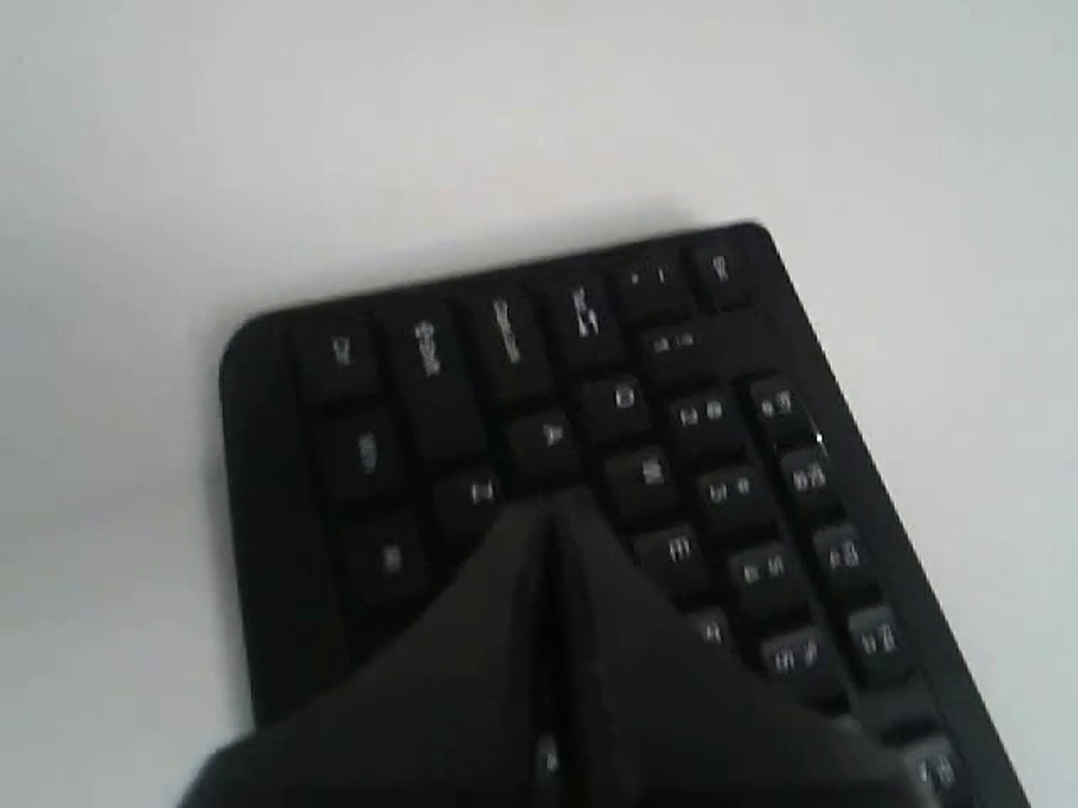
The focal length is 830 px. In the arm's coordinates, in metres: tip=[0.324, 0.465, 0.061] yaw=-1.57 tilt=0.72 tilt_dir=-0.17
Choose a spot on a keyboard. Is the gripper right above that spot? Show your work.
Keyboard: at (652, 371)
Where the gripper would land: (490, 626)
Offset right in the picture ≈ 0.034 m
Offset up in the picture ≈ 0.058 m
Picture right, in the arm's axes = (cos(yaw), sin(yaw)) = (cos(-1.57), sin(-1.57)) = (0.001, -1.000)
Picture up, in the arm's axes = (-sin(yaw), cos(yaw)) = (1.000, 0.001)
Move = offset right × picture right + offset up × picture up = 0.034 × (0.001, -1.000) + 0.058 × (1.000, 0.001) = (0.058, -0.034) m
Target = tip + move = (0.324, 0.465) + (0.058, -0.034) = (0.382, 0.431) m
Distance to move = √(0.058² + (-0.034)²) = 0.067 m
Lined up (within 0.02 m)? 0.067 ≥ 0.02, so no
